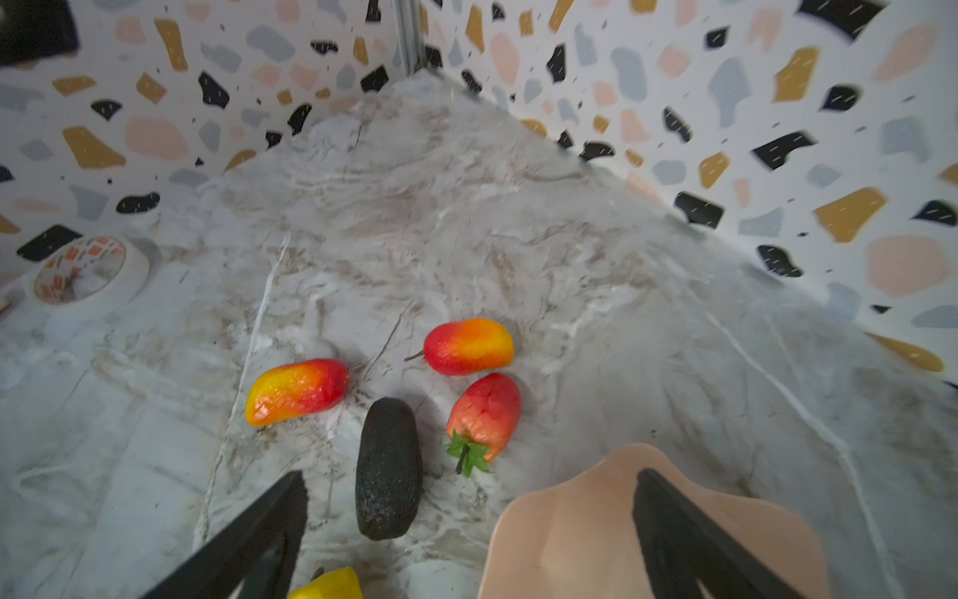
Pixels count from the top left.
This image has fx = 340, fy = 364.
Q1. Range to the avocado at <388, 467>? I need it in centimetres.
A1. 24.1

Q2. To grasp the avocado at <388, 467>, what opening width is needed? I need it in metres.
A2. 0.048

